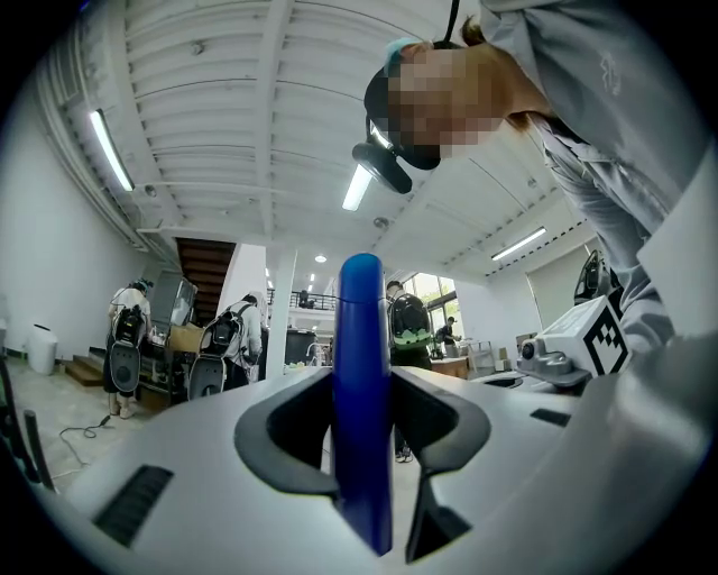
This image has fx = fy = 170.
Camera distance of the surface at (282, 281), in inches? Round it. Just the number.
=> 92
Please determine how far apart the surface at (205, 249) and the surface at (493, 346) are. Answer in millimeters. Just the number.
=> 7257
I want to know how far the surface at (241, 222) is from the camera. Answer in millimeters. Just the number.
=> 2303
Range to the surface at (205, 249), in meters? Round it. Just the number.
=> 2.54
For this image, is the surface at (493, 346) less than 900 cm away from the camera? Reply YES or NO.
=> YES
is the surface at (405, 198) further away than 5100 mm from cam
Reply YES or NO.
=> NO
